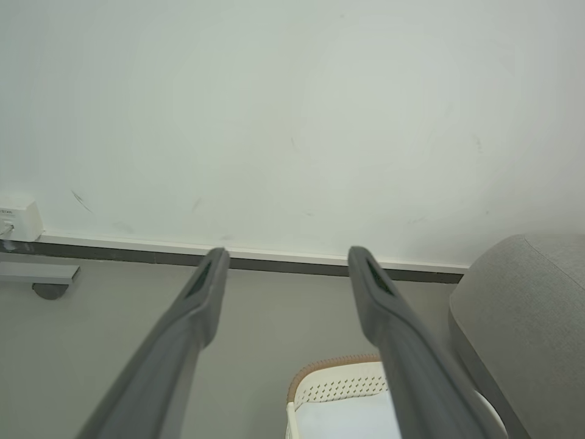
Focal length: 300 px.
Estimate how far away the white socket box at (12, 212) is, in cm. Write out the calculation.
True size ≈ 10.5 cm
Opposite edges: (7, 196), (22, 240)
Size in pixels = √((22 − 7)² + (240 − 196)²) = 46 px
Distance from the camera = focal length × true size ÷ size in pixels = 300 × 10.5 ÷ 46 = 68.5 cm
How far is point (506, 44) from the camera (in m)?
0.582
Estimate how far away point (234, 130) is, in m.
0.641
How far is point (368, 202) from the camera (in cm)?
76.6
